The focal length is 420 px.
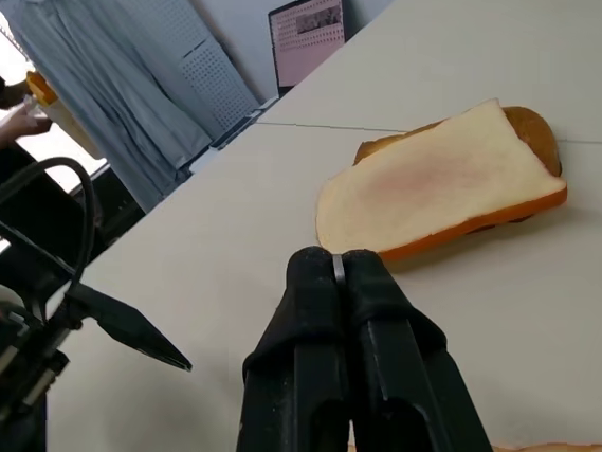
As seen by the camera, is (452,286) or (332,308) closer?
(332,308)

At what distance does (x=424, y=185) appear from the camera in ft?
0.816

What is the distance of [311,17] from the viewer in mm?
957

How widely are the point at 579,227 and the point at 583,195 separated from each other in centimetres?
2.4

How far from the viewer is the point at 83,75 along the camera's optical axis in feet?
3.815

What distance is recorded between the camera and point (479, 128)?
0.261m

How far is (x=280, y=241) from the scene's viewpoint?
34.1 cm

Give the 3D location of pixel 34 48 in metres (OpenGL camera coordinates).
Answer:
(-0.711, 0.474, -1.096)

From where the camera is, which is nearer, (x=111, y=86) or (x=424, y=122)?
(x=424, y=122)

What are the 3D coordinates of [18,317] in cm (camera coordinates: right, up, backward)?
(-12.9, -4.2, -18.5)

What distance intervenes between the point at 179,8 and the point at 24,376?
53.83 inches

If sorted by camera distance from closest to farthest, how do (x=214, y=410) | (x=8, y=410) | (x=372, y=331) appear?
(x=372, y=331) < (x=8, y=410) < (x=214, y=410)

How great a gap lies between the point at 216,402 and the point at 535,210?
0.203m

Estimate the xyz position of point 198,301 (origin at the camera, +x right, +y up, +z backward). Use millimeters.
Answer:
(-84, -62, -338)

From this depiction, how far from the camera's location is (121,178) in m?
1.285

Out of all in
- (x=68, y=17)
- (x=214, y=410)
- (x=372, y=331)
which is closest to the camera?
(x=372, y=331)

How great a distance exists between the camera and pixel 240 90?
1470 mm

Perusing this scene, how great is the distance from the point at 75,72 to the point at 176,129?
0.308 meters

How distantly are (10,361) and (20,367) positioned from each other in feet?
0.065

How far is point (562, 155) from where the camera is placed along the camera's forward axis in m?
0.254

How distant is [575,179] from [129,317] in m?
0.247

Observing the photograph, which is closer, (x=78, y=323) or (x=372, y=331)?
(x=372, y=331)

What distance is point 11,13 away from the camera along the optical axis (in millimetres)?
1058
